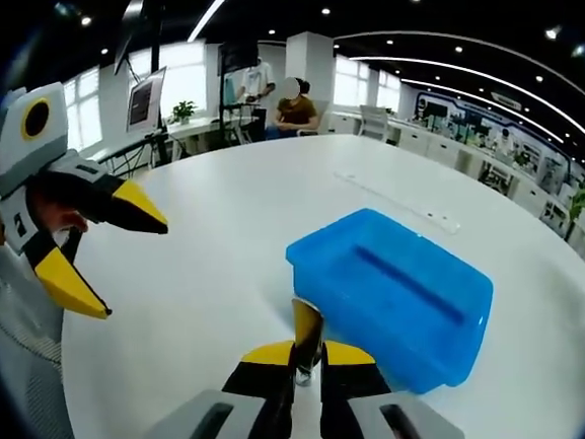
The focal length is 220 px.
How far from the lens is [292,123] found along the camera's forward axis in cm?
190.3

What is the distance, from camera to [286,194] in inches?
15.18

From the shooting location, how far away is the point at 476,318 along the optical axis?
120mm

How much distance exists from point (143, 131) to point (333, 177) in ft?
2.203

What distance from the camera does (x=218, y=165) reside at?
542 millimetres

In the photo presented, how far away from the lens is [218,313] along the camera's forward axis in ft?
0.578

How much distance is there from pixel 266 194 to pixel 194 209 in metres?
0.132

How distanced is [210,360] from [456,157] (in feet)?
8.175

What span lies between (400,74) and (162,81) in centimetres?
594.2

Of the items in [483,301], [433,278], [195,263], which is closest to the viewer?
[483,301]

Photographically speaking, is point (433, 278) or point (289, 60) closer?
point (433, 278)

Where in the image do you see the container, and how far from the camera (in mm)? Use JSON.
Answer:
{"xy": [395, 293], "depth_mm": 192}

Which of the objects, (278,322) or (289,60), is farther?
(289,60)

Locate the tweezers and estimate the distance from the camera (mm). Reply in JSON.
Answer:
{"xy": [306, 334], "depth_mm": 81}

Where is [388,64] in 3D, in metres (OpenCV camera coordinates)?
(2.307, -4.013, 3.949)

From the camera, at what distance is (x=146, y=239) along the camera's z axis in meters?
0.269

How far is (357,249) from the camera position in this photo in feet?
0.788

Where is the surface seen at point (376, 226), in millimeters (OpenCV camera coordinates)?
(94, 7, 226)

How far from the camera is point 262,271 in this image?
22.5cm
